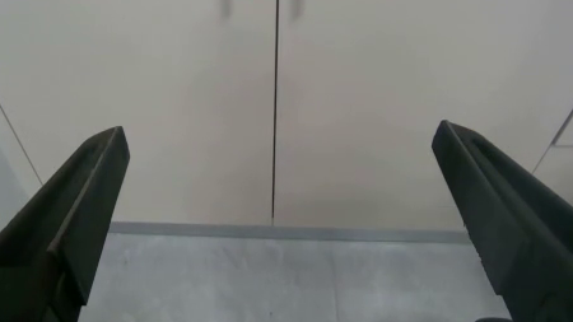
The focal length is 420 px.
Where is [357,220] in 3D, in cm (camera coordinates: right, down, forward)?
(11.9, 10.2, 73.0)

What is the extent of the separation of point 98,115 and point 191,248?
35.7cm

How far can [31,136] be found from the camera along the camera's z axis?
58.7 centimetres

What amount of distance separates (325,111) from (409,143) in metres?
0.135

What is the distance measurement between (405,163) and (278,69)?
0.249 meters

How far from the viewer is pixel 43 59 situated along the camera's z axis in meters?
0.496

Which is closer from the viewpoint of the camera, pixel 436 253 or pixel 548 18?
pixel 548 18

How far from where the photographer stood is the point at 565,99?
55.3 cm

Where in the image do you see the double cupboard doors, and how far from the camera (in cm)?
(274, 63), 50.8 cm

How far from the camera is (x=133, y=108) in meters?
0.554

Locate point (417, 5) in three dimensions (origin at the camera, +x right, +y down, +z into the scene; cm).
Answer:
(14.0, -16.8, 45.9)

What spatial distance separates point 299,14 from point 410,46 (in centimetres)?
13.6

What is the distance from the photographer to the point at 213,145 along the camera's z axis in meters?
0.605

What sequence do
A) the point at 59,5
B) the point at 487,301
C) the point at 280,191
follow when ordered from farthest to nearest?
1. the point at 487,301
2. the point at 280,191
3. the point at 59,5

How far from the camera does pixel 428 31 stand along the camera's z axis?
18.98 inches

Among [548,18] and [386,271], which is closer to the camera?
[548,18]

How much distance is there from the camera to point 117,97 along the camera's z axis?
1.770 ft

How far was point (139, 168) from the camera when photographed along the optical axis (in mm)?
638
